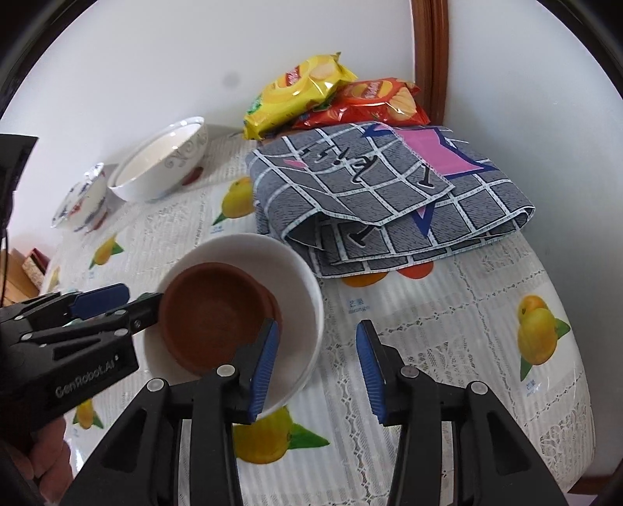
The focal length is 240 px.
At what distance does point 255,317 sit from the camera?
14.4 cm

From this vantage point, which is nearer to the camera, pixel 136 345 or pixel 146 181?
pixel 136 345

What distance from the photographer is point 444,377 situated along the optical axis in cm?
14.1

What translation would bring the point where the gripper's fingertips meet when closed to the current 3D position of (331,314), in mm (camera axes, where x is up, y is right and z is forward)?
(-1, 10, 53)

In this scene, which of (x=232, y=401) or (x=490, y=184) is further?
(x=490, y=184)

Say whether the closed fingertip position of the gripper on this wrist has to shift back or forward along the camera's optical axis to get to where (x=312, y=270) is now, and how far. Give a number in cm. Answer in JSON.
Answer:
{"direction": "forward", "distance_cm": 4.9}

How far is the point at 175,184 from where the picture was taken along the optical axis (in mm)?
298

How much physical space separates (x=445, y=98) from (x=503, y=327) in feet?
1.540

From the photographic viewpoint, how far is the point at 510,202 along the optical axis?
15.9 cm

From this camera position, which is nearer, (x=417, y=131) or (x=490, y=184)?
(x=490, y=184)

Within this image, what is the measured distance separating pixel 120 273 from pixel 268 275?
0.801 ft

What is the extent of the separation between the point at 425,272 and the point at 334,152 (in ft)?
0.493

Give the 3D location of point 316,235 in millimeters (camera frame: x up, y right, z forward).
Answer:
(24, 0, 196)

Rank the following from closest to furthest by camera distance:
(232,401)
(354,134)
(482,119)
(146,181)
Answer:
(232,401), (354,134), (146,181), (482,119)

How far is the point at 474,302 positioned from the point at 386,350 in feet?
0.421

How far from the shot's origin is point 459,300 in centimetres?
17.0

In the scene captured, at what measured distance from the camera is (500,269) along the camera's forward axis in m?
0.177

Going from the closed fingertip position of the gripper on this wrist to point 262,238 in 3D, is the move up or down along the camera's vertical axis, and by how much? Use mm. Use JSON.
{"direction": "up", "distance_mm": 55}

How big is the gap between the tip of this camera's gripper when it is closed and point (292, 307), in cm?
2.5

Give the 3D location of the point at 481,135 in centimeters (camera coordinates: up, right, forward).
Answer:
(24.0, 30.4, 31.8)

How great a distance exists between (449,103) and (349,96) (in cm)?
25.6

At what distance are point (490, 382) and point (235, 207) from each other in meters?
0.307

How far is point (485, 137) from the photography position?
12.06 inches

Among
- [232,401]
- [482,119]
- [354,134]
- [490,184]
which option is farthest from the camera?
[482,119]

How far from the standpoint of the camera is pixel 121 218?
31.6 cm

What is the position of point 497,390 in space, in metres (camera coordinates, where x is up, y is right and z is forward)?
(-0.095, 0.138, 0.125)

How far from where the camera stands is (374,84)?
0.938 feet
